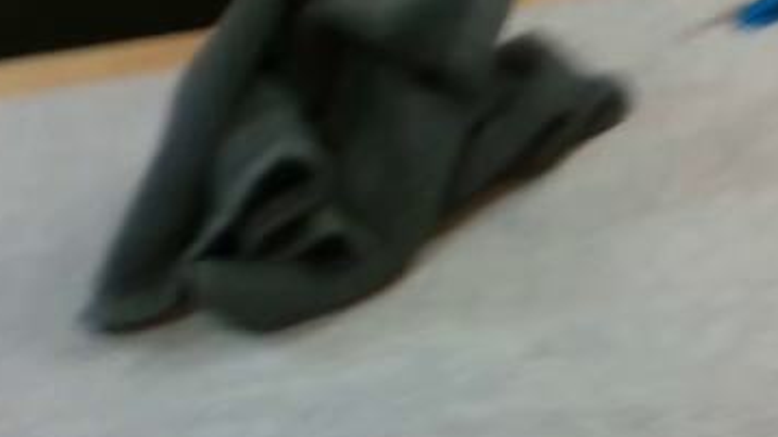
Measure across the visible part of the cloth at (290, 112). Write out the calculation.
Real size ≈ 12.8 cm
Endpoints: (222, 17), (403, 270)
Apparent size = √((403 - 222)² + (270 - 17)²) = 311 px
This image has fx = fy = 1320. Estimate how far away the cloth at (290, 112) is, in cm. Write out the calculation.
Depth = focal length · real size / apparent size = 1320 · 12.8 / 311 = 54.3 cm
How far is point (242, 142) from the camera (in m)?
0.551
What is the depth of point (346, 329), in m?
0.560
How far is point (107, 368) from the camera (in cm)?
57.2
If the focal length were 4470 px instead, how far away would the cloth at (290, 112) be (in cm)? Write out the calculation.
Depth = focal length · real size / apparent size = 4470 · 12.8 / 311 = 184.0 cm
